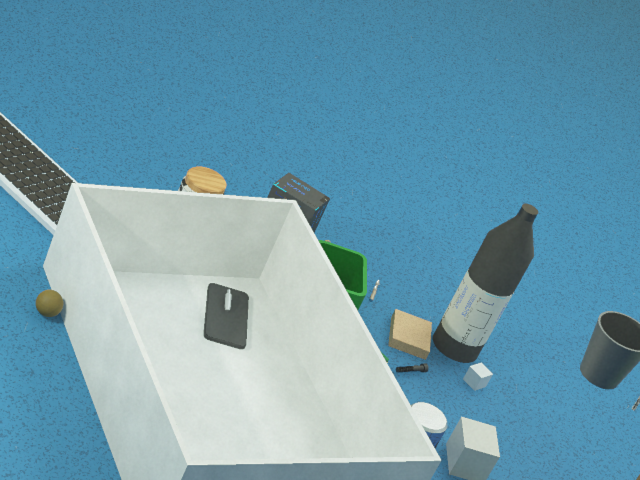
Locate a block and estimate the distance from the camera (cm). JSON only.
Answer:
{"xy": [472, 450], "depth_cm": 249.5}

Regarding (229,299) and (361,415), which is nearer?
(361,415)

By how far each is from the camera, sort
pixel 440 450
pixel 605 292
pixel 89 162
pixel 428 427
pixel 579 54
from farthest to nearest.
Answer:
1. pixel 579 54
2. pixel 605 292
3. pixel 89 162
4. pixel 440 450
5. pixel 428 427

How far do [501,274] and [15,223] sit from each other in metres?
0.815

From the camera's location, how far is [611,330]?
2227mm

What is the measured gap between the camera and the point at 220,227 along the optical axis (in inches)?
103.96

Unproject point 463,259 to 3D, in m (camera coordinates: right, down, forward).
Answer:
(0.276, 0.038, 3.059)

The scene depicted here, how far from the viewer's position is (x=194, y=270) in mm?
2683

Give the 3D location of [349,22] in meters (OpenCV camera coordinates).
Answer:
(0.069, -0.509, 3.715)

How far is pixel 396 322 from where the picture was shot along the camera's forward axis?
277.0 cm

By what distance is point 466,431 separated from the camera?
2.524m

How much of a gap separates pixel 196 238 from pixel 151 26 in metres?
0.848

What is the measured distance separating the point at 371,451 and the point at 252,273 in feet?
1.522

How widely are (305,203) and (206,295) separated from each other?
9.34 inches

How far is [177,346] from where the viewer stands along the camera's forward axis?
2.522 m

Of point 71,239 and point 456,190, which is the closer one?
point 71,239

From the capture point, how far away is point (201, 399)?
96.12 inches

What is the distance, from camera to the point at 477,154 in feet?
11.236
